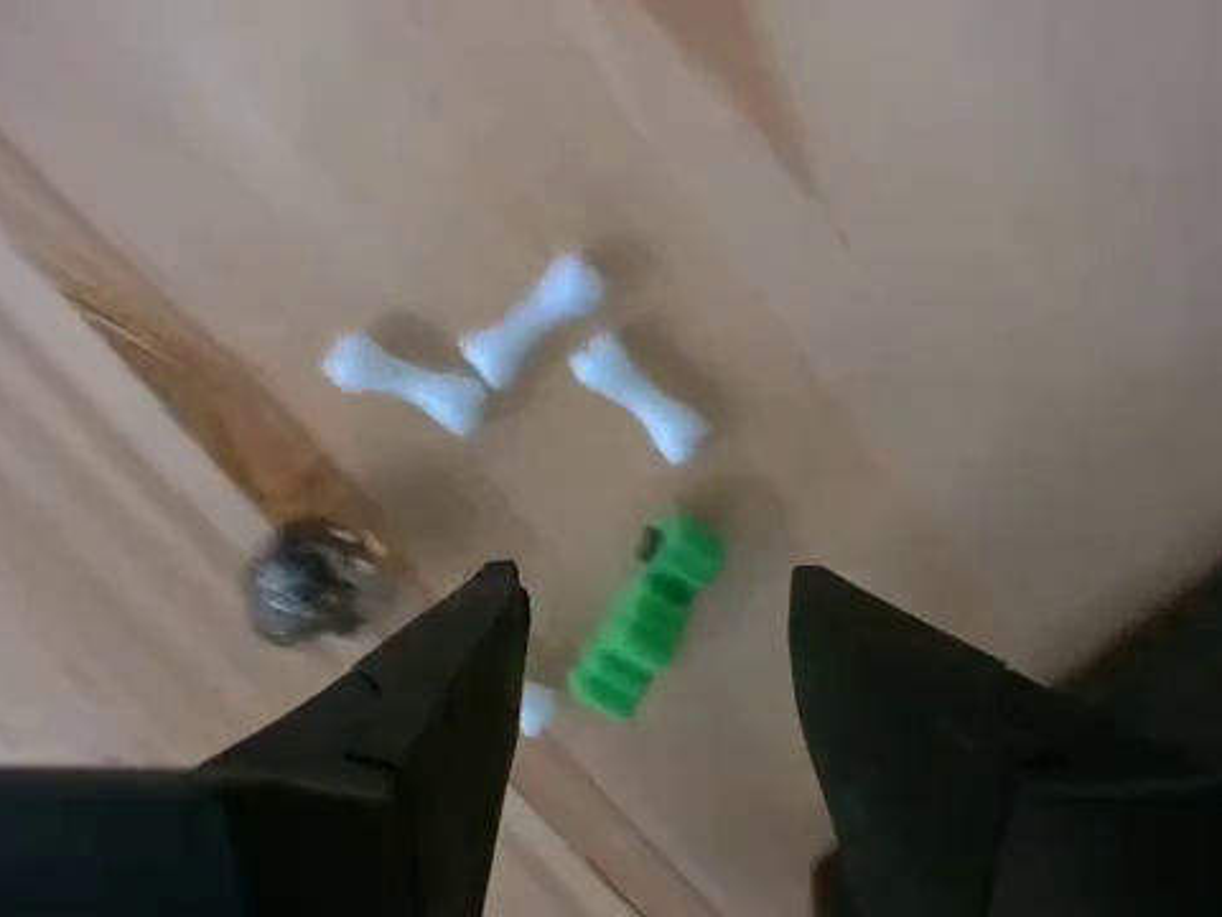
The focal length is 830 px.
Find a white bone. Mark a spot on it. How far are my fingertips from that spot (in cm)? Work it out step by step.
Where the fingertips would meet: pixel (667, 609), depth ≈ 11.0 cm
White bone: pixel (362, 368), depth ≈ 13.6 cm
Forward = object depth - fingertip depth = 13.6 - 11.0 = 2.6 cm
Right of the fingertips ≈ -4.8 cm
Down from the fingertips ≈ -3.5 cm
Straight-line distance = sqrt(forward^2 + right^2 + down^2) = sqrt(2.6^2 + (-4.8)^2 + (-3.5)^2) = 6.5 cm
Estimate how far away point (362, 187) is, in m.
0.132
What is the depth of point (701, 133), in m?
0.133
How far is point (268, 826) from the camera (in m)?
0.036
